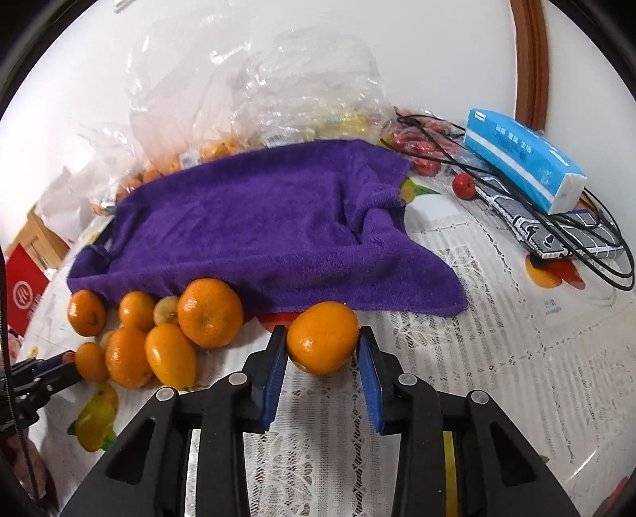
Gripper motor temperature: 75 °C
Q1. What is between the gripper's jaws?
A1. A smooth orange fruit

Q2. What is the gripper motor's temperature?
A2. The gripper motor is at 75 °C.

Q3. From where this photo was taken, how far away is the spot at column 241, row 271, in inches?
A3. The depth is 5.4 in.

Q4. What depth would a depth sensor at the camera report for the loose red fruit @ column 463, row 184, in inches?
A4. Roughly 8.3 in.

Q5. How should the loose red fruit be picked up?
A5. Gently, so it isn't crushed

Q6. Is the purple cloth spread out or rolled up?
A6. Spread out, with some creases

